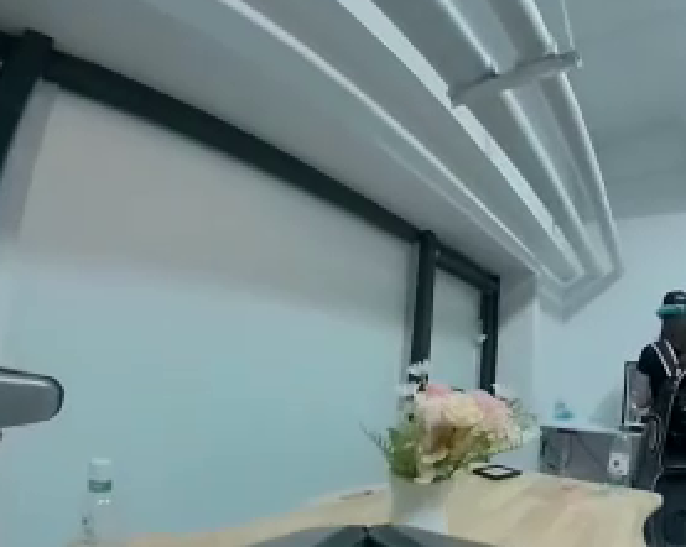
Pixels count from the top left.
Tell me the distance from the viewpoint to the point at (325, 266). 1.471 m
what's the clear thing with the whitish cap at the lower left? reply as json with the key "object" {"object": "bottle"}
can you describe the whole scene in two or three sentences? it's an indoor room with white walls, pale blinds over dark-framed windows and white pipes running along the ceiling. a light wooden table holds a bouquet in a white vase, with a clear bottle off to the left. at the right edge there's someone in a dark top and a cap.
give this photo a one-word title office
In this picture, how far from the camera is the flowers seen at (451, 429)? 0.335 m
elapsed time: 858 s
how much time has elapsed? 858 seconds
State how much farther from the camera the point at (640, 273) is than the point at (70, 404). 1.852 m
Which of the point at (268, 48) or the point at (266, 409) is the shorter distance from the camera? the point at (268, 48)
